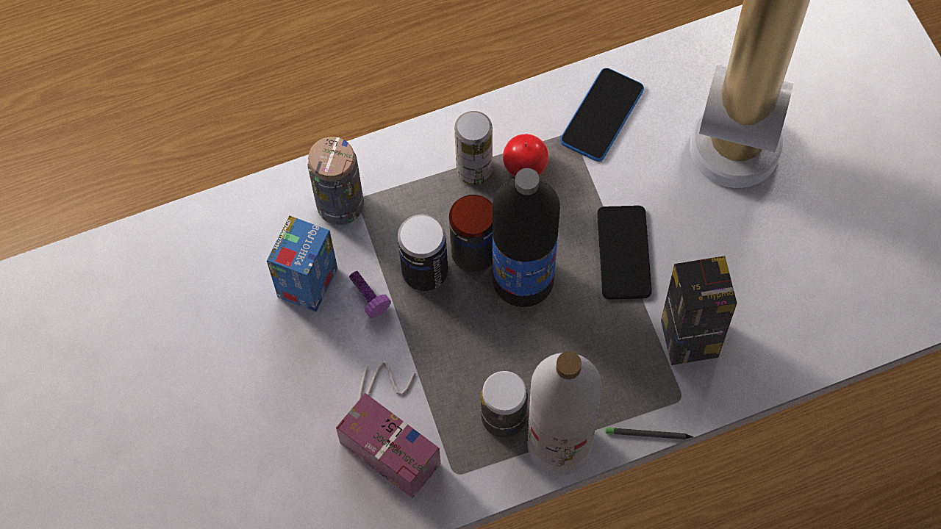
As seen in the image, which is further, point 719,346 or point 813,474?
point 813,474

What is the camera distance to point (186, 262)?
7.810ft

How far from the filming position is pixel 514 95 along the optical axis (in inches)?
97.89

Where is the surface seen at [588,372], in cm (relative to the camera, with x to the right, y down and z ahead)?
(14.4, 13.2, 201.9)

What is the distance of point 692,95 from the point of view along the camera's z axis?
248.2cm

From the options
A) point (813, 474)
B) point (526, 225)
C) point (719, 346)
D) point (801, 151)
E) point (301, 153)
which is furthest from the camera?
point (301, 153)

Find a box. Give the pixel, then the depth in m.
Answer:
(698,310), 2.131 m

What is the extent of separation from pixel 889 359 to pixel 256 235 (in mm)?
913

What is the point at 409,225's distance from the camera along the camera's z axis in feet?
7.43

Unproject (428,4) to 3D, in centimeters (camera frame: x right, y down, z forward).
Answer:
(-8.6, -54.2, 344.8)

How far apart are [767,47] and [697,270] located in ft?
1.00

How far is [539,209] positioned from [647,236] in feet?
1.04

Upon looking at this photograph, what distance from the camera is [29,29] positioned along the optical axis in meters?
3.44

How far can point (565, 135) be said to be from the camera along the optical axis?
96.37 inches

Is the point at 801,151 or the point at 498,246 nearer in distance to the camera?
the point at 498,246

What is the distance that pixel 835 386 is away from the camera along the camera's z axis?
2302 millimetres

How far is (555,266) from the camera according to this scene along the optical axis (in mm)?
2314

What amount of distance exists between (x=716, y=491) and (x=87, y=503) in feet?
4.07
